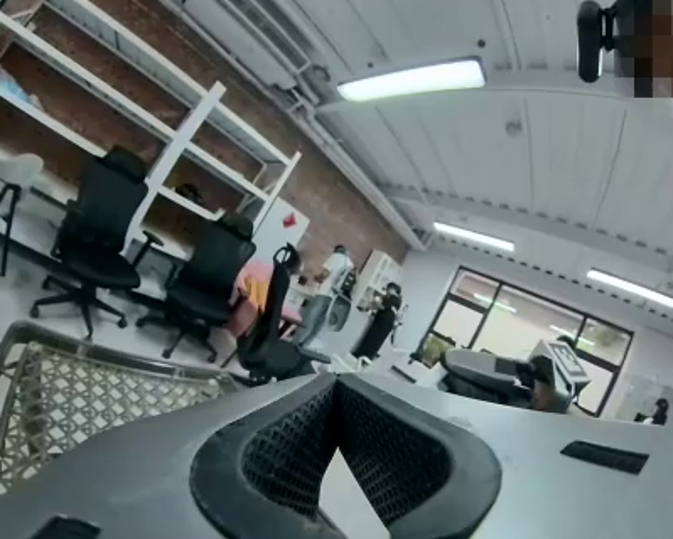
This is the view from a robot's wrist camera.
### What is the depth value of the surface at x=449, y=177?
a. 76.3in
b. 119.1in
b

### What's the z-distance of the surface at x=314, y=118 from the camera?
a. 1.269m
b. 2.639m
b

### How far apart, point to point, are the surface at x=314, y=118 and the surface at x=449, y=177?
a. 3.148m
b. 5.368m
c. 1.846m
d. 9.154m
c

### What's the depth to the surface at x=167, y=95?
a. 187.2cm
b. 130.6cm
a

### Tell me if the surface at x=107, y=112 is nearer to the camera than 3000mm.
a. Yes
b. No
a

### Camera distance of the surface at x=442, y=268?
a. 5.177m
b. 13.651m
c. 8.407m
a

